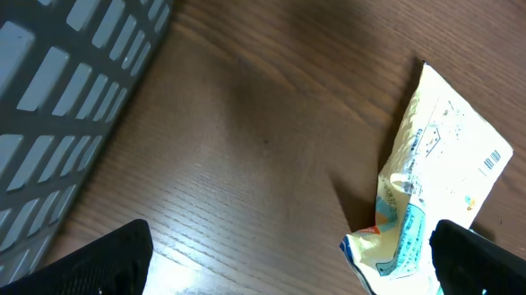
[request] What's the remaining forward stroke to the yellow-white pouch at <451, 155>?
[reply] Estimated 144 millimetres.
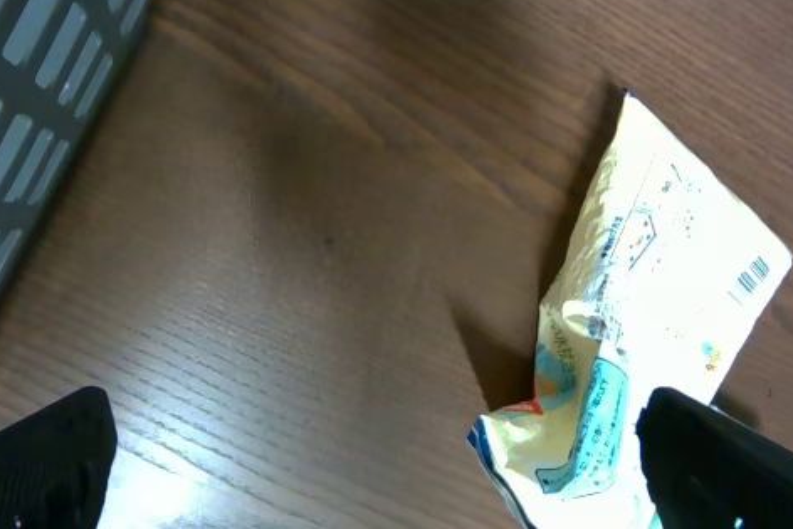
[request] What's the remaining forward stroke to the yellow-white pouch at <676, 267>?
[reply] Estimated 144 millimetres.
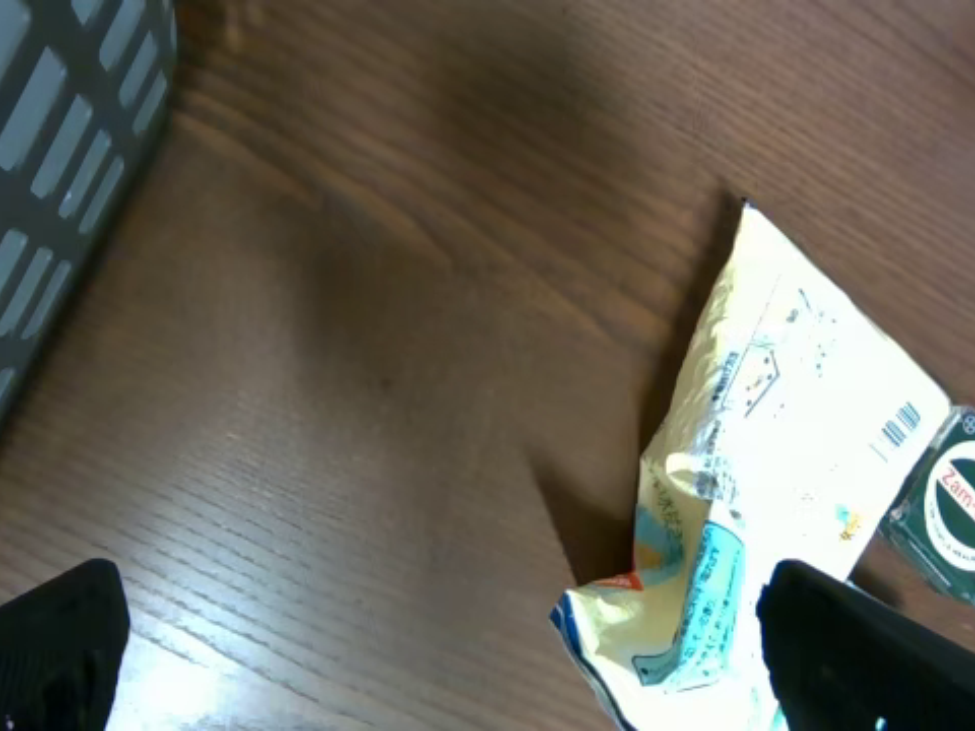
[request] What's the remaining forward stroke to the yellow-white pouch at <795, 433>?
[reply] Estimated 141 millimetres.
